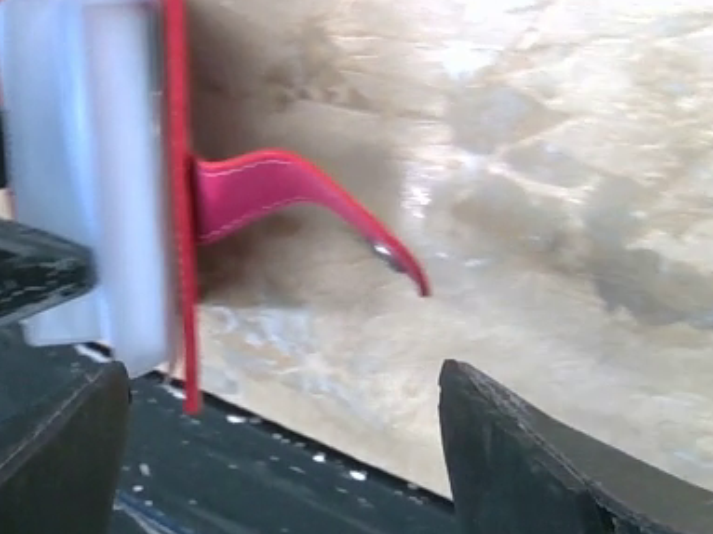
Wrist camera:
In a straight line, is the small red strap located at x=244, y=188 within 6.2 cm of where the gripper's fingertips are? -> Yes
Is the card holder located at x=88, y=58 more than 4 cm distant from the gripper fingertips along a straight line? -> Yes
